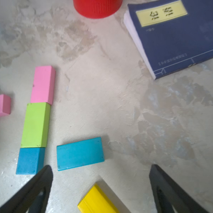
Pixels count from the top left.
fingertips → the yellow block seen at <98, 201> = 7.2 centimetres
